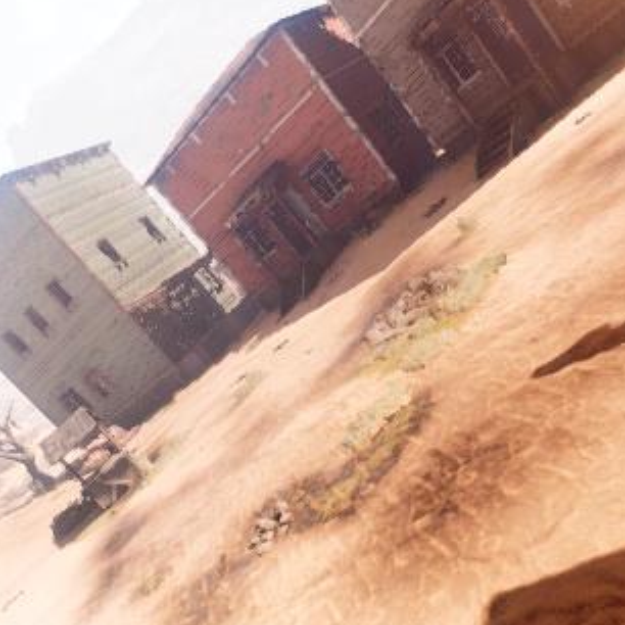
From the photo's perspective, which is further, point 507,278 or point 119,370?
point 119,370

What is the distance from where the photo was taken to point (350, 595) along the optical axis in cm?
489

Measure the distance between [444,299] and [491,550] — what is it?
5.64 metres

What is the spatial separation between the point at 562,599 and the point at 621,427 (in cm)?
146

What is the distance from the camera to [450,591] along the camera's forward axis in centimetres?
414

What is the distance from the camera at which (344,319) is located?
46.8 ft

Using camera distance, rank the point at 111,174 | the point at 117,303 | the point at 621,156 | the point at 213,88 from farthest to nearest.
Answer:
the point at 111,174, the point at 117,303, the point at 213,88, the point at 621,156

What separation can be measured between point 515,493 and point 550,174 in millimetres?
8749

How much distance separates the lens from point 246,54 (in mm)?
23760

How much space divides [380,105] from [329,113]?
2.88 meters

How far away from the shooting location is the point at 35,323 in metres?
29.4

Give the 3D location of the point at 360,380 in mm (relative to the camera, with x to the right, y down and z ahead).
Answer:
(677, 1051, 9567)

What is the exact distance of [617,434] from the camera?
4.41m

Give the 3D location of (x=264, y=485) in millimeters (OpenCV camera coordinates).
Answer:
(-680, 2413, 8756)

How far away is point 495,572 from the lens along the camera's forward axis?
13.2 ft

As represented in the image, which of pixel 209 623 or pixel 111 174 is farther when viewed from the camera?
pixel 111 174

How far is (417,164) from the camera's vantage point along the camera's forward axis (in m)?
25.2

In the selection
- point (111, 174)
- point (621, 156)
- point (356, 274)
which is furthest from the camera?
point (111, 174)

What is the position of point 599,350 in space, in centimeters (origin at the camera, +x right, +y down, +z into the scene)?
(237, 35, 559)

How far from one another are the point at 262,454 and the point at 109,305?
19580 millimetres

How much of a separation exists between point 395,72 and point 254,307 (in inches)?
554

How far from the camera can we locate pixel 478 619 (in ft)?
12.2

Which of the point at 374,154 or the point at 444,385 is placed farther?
the point at 374,154
